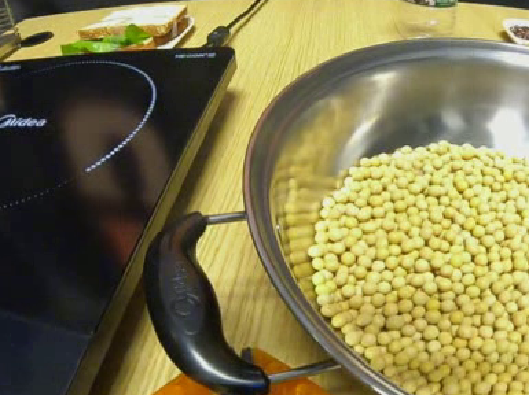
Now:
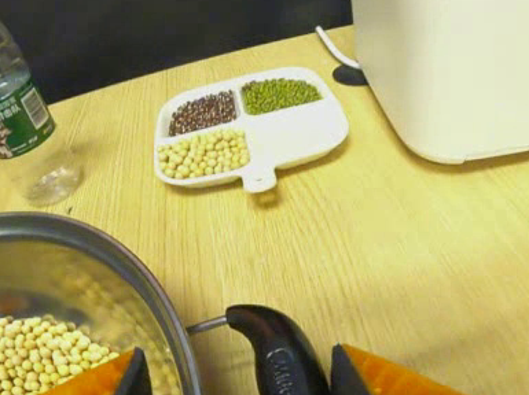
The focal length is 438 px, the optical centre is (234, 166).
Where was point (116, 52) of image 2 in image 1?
out of view
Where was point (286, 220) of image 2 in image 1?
out of view
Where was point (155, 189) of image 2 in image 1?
hidden
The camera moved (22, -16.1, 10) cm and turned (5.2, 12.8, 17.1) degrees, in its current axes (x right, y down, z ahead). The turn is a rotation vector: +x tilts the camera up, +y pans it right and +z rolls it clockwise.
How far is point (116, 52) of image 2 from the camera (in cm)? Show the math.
Match in image 1: out of view, so can't triangulate
Depth by eye ≈ 55.7 cm
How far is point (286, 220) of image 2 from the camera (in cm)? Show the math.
Match in image 1: out of view, so can't triangulate
Depth by eye ≈ 27.8 cm
